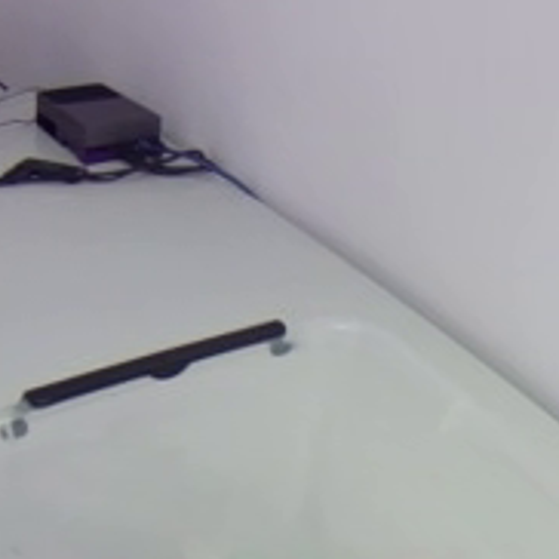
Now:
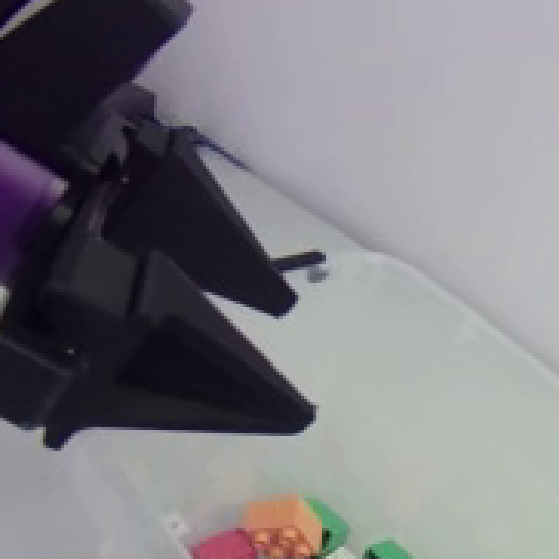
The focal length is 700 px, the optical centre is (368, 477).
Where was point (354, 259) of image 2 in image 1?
[321, 327]
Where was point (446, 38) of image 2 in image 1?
[456, 50]
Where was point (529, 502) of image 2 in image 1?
out of view
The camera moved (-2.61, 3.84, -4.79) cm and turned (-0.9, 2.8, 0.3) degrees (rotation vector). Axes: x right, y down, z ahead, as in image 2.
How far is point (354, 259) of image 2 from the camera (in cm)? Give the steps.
Same point in image 1: (321, 327)
Lens distortion: too large to triangulate
Depth by eye ~ 33.1 cm
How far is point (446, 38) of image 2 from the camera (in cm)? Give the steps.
Same point in image 1: (456, 50)
Lens distortion: too large to triangulate
Depth by eye ~ 57.1 cm
